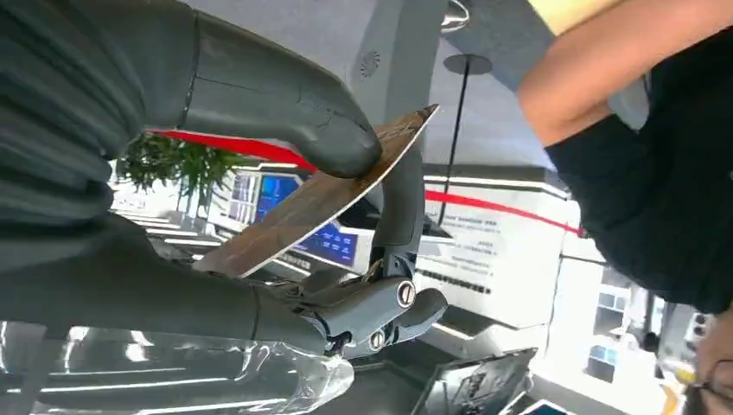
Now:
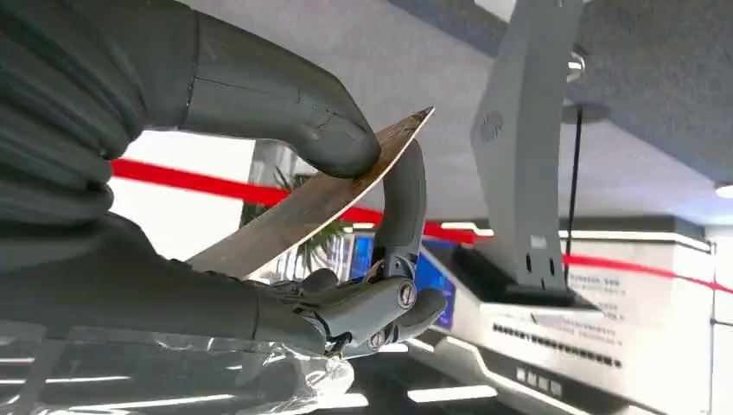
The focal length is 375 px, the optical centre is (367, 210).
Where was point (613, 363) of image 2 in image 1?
[484, 291]
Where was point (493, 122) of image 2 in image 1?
[372, 61]
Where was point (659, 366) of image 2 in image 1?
[518, 291]
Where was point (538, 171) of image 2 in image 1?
[407, 111]
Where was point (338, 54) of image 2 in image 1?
out of view
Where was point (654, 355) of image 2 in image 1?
[515, 283]
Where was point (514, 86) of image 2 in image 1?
[392, 27]
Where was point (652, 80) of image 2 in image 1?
[524, 39]
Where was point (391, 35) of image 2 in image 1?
out of view
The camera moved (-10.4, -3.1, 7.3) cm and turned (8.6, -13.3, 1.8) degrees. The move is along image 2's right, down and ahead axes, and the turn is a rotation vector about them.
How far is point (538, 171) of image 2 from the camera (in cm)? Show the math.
Match in image 1: (407, 111)
Lens distortion: small
Without the rotation = (407, 111) rotated by (-8.6, 13.3, -1.8) degrees = (494, 163)
Disparity in x = 494 − 538 = -44 px
Pixels from centre = 494 − 367 = 127 px
Depth = (focal length × move right − pixels from centre × move ahead) / disparity = (375 × (-10.4) − 127 × 7.3) / (-44) = (-3900 − 927.1) / (-44) = -4827.1 / (-44) = 109.7 cm
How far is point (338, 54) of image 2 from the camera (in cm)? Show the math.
Match in image 1: out of view, so can't triangulate
Depth by eye ≈ 186.3 cm
